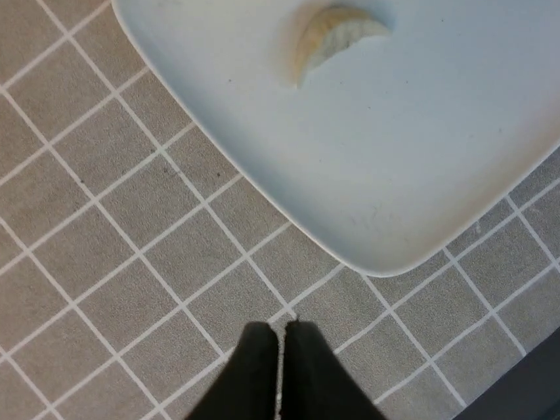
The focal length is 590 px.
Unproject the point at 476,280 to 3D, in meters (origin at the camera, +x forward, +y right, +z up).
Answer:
(0.354, 0.117, -0.042)

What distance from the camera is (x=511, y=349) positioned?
0.36 metres

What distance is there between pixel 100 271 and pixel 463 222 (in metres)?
0.20

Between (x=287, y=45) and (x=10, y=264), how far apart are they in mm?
196

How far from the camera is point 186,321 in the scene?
339 mm

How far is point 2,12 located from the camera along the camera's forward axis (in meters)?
0.32

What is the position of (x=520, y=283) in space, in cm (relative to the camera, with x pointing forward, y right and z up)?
(35.7, 14.3, -4.4)

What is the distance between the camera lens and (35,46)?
0.32 metres

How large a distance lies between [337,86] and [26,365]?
235mm

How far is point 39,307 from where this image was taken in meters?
0.33

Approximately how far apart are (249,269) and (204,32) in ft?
0.44

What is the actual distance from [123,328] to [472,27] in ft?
0.86

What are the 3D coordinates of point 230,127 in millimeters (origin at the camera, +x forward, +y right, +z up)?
(326, -27, 45)

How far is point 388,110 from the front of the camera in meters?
0.34

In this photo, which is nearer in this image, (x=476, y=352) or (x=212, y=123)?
(x=212, y=123)

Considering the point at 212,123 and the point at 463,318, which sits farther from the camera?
the point at 463,318

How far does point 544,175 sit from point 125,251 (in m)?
0.25

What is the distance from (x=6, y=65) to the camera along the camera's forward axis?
322 millimetres

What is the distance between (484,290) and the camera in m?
0.35

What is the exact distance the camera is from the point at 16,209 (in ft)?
1.07
